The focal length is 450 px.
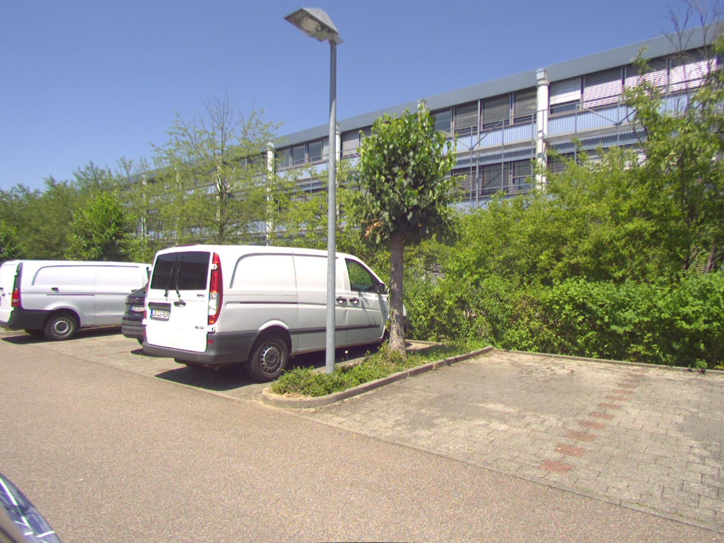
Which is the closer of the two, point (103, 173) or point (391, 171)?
point (391, 171)

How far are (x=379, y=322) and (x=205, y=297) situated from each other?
356 centimetres

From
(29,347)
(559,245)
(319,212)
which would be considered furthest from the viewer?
(319,212)

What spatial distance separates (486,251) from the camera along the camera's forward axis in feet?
34.6

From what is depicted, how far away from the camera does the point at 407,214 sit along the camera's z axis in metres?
6.60

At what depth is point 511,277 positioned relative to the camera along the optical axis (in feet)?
35.1

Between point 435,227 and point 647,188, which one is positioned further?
point 647,188

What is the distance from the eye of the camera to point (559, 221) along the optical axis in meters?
8.80

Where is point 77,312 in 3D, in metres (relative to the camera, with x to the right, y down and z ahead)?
(-6.87, 0.96, 10.99)

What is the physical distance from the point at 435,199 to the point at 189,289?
11.5 feet

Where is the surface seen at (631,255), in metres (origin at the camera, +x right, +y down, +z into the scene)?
(4.85, -0.27, 8.06)

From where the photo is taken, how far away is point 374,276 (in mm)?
8439

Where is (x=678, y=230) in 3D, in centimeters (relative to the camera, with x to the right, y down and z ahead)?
(576, -74, 816)

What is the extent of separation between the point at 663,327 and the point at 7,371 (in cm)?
1044

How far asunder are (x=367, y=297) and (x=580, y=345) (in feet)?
12.9

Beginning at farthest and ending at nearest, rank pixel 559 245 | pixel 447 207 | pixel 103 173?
1. pixel 103 173
2. pixel 559 245
3. pixel 447 207

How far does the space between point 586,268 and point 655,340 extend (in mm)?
1893

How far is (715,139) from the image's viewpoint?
715cm

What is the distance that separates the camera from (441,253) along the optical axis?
12.3 meters

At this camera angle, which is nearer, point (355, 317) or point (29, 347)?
point (355, 317)

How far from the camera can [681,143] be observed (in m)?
6.92

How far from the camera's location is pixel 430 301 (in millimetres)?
9988

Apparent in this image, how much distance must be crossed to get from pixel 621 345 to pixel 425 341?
3853mm
